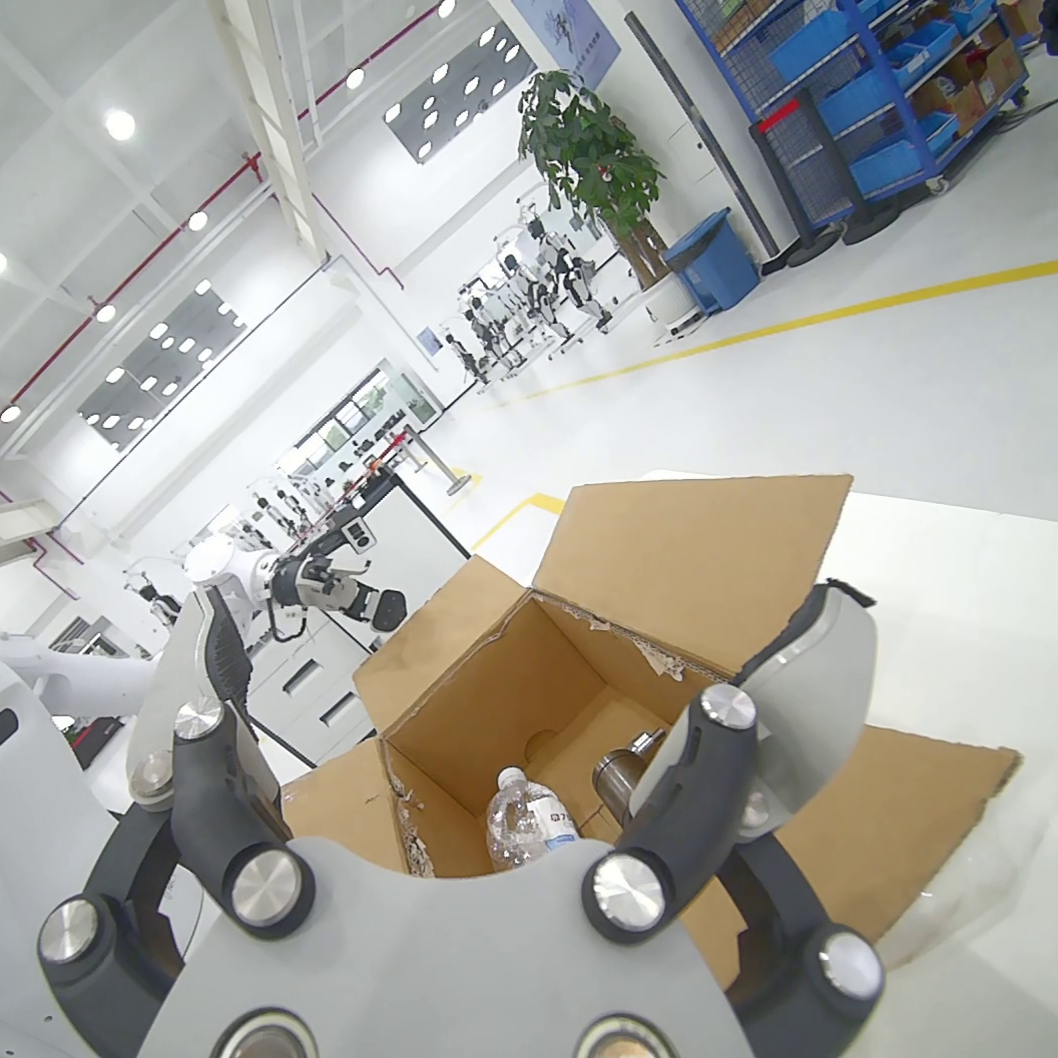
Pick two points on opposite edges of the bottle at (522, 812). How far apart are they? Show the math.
Actual span ≈ 7.4 cm
Edge pixels: (487, 830), (556, 796)
Span in pixels = √((556 - 487)² + (830 - 796)²) = 77 px
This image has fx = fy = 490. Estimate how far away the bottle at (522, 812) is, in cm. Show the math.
Distance = focal length · actual span / span in pixels = 490 · 7.4 / 77 = 47.1 cm
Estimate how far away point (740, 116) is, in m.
2.41
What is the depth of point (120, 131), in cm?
380.8
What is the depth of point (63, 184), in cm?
381.3
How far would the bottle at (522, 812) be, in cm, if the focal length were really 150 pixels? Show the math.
Distance = focal length · actual span / span in pixels = 150 · 7.4 / 77 = 14.4 cm
